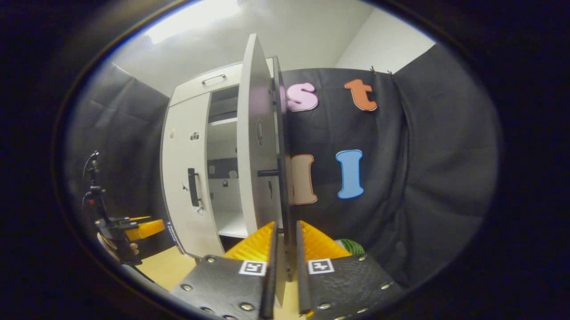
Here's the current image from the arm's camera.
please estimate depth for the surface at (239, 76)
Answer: 18.0 cm.
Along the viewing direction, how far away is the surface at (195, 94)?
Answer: 18.0 cm.
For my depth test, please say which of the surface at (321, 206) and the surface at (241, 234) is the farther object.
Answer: The surface at (321, 206).
